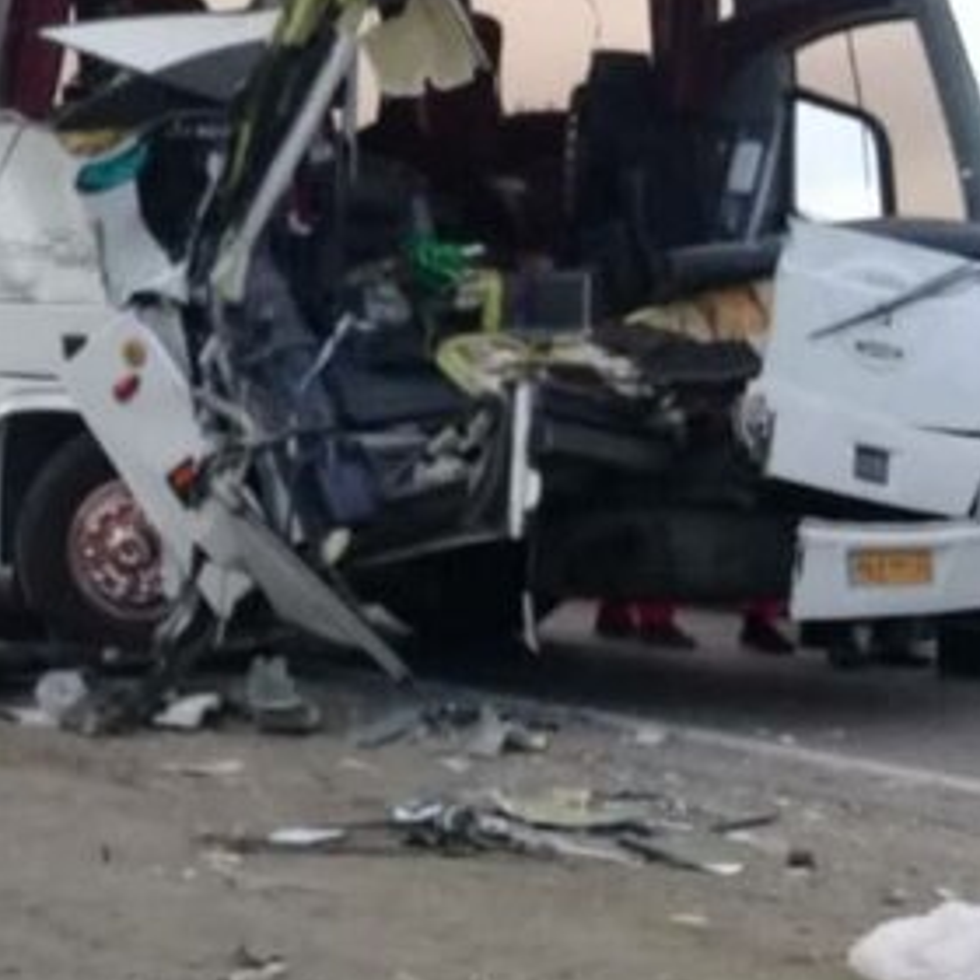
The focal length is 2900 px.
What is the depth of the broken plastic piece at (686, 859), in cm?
762.5
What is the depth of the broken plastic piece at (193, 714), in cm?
967.2
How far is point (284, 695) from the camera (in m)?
9.734
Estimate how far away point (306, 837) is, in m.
7.594
